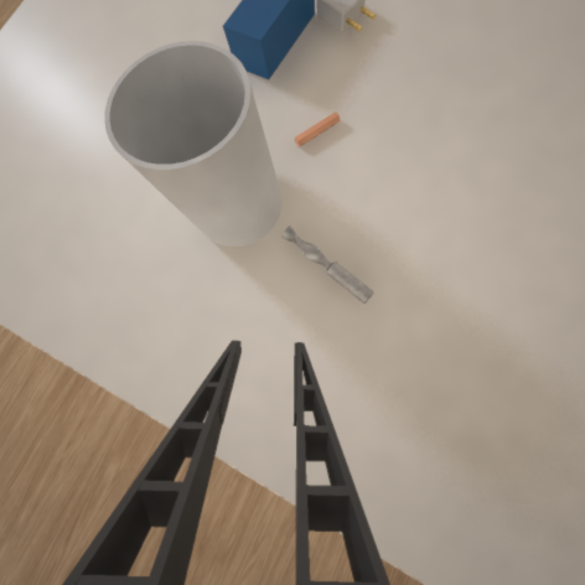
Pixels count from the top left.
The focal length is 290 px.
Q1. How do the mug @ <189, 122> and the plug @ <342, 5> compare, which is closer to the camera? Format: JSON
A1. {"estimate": "mug"}

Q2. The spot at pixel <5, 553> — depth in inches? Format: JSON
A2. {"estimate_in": 38.4}

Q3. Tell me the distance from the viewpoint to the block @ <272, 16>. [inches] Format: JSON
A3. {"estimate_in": 9.8}

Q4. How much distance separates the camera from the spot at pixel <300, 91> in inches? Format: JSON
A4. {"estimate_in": 10.9}

